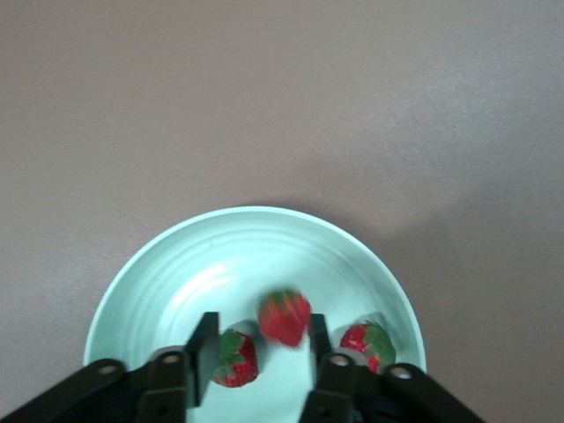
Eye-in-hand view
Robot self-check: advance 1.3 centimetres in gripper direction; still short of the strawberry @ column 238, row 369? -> Yep.
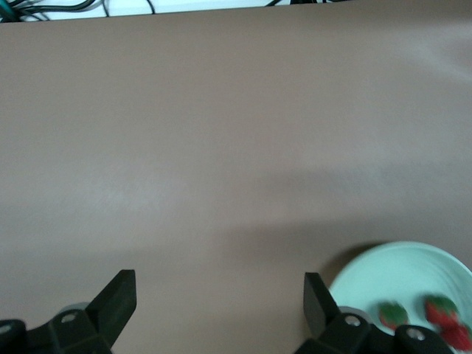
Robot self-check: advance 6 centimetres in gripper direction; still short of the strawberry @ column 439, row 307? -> Yep.
